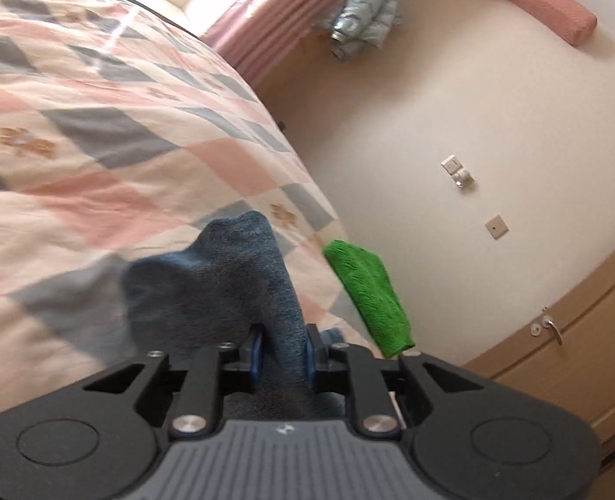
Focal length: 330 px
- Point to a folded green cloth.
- (368, 297)
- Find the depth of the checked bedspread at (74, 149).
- About 0.32 meters
